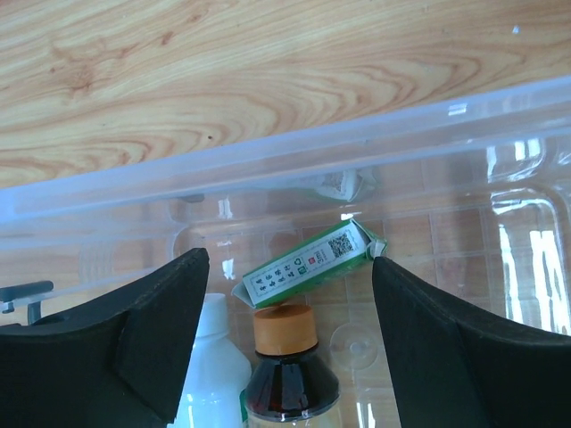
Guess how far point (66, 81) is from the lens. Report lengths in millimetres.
Somewhere near 234 millimetres.

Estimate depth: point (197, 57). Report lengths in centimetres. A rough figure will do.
Estimated at 20 centimetres.

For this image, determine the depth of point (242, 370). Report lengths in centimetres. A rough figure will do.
About 17 centimetres.

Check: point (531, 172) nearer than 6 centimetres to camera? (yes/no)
no

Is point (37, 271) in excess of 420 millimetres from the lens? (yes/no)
no

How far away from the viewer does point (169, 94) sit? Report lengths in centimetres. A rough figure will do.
About 21 centimetres from the camera.

